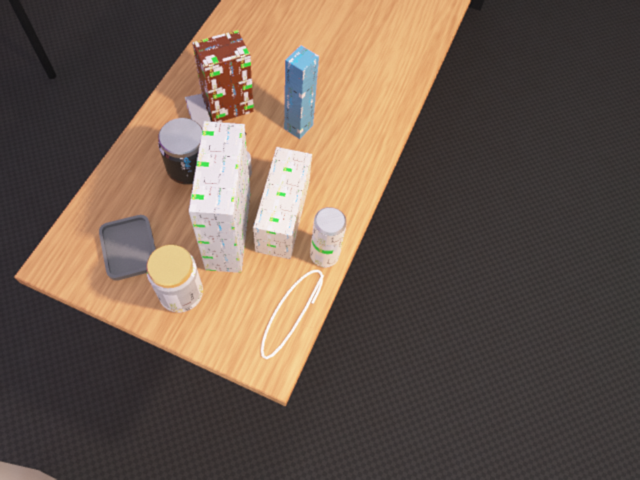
**Question:** What is the direct line distance between the jar at pixel 180,148 and the spot at 36,259?
Options: 63.9 centimetres | 31.7 centimetres | 128.9 centimetres
**Answer:** 31.7 centimetres

**Question:** How do the spot at 369,462 and the jar at pixel 180,148 compare, which is closer to the camera?
Options: the jar at pixel 180,148 | the spot at 369,462
**Answer:** the jar at pixel 180,148

**Question:** If I'm looking through this camera, how far away is the tray at pixel 126,246?
Options: 456.8 centimetres | 169.0 centimetres | 102.8 centimetres | 277.8 centimetres
**Answer:** 102.8 centimetres

**Question:** What is the Euclidean distance between the tray at pixel 126,246 and the spot at 113,248?
Options: 4.8 centimetres | 2.2 centimetres
**Answer:** 2.2 centimetres

**Question:** How far is the box at pixel 282,203 from me, looking through this camera?
Options: 97.9 centimetres | 213.1 centimetres | 1009.7 centimetres | 463.9 centimetres
**Answer:** 97.9 centimetres

**Question:** distance camera the spot at 113,248
Options: 10.1 centimetres | 21.9 centimetres | 102.4 centimetres | 47.3 centimetres
**Answer:** 102.4 centimetres

**Question:** Camera distance of the spot at 257,238?
Options: 98.9 centimetres | 63.3 centimetres
**Answer:** 98.9 centimetres

